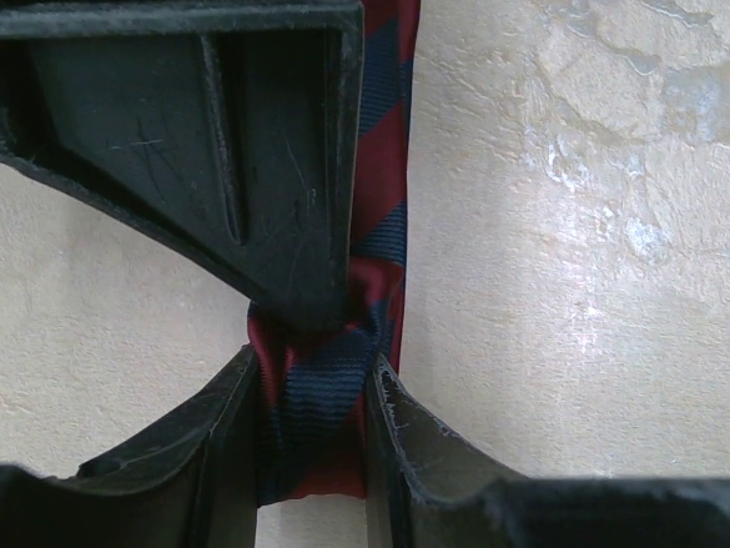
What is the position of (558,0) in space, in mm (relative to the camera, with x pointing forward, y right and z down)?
(172, 61, -86)

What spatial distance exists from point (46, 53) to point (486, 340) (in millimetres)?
129

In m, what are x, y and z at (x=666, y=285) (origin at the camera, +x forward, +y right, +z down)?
(0.160, 0.088, 0.003)

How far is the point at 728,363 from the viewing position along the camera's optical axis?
0.16 metres

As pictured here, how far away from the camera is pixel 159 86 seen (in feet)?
0.30

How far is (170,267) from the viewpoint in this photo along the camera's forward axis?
16.7 cm

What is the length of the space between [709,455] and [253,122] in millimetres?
152

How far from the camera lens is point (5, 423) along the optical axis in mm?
164

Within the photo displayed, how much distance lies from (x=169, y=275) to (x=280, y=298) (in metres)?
0.06

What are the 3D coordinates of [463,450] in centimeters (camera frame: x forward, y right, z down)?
(8.2, 1.5, 2.7)

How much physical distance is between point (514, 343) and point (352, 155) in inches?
3.35

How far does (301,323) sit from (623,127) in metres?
0.12

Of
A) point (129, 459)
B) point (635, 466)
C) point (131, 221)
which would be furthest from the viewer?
point (635, 466)

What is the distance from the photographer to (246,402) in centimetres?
10.7

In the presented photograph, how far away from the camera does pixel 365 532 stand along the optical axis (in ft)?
0.51

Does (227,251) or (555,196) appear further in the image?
(555,196)

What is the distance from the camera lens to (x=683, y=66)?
167 mm

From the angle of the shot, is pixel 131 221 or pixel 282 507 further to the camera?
pixel 282 507

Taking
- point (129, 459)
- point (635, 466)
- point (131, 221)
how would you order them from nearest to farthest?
1. point (129, 459)
2. point (131, 221)
3. point (635, 466)

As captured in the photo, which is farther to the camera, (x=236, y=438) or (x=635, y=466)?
(x=635, y=466)

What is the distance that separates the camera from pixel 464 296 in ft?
0.53

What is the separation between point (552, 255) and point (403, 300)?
4.6 centimetres

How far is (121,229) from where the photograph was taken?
0.556 feet
